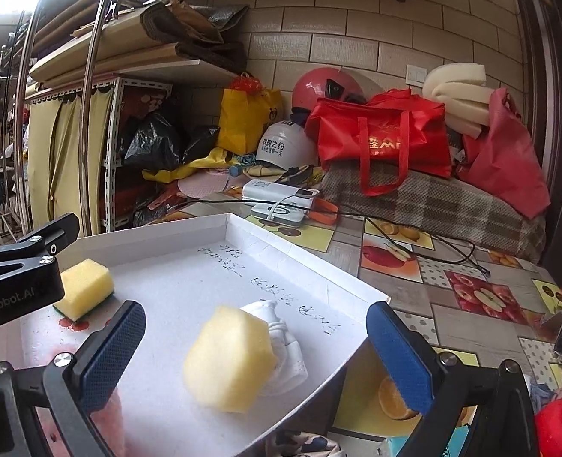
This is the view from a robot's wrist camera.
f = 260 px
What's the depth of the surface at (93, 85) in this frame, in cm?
74.0cm.

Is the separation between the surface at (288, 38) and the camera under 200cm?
Yes

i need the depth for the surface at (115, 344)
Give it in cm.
Close to 7.4cm.

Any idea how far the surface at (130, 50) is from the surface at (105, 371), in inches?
Approximately 34.2in.

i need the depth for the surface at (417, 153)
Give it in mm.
About 582mm from the camera.

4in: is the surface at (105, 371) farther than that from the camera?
No

